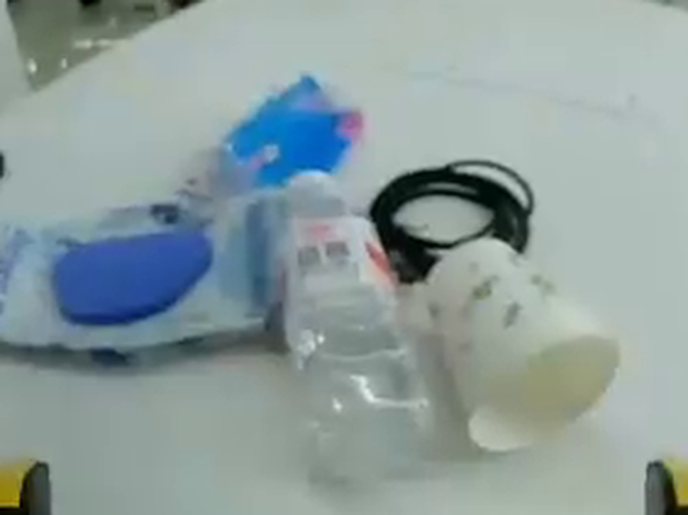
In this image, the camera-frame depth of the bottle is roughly 19.5 centimetres.
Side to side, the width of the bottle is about 4.8 centimetres.
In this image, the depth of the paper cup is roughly 17.6 centimetres.
